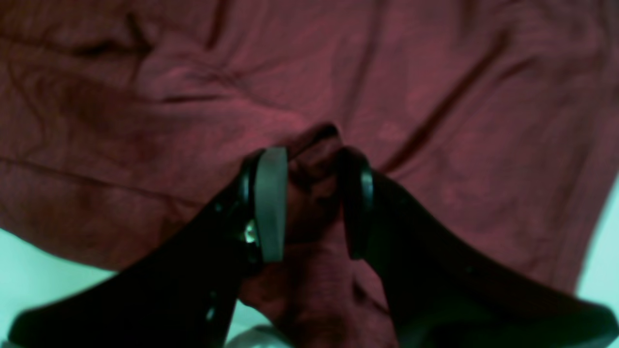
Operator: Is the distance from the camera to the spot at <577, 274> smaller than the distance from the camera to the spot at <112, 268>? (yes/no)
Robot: No
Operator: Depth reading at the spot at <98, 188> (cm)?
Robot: 12.4 centimeters
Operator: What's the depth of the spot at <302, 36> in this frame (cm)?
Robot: 14.3 centimeters
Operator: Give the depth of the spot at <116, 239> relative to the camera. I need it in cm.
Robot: 12.5 centimeters
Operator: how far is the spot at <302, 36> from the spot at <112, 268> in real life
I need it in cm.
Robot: 15.1 centimeters
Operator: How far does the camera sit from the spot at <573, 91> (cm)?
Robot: 14.6 centimeters
